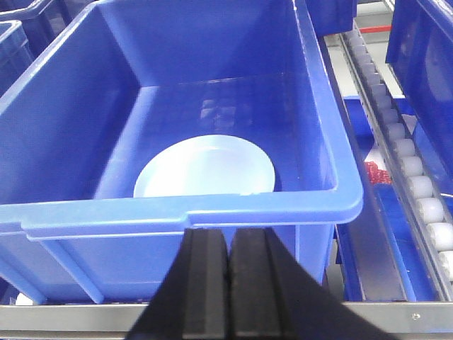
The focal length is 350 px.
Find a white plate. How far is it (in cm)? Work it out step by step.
Position in the image: (204, 169)
Edge pixels: (145, 167), (271, 163)
Apparent size = √((271 − 145)² + (167 − 163)²) = 126 px
Real size ≈ 17.5 cm
Depth = focal length × real size / apparent size = 350 × 17.5 / 126 = 48.6 cm
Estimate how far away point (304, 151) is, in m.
0.413
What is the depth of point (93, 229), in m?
0.251
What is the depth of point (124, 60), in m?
0.665
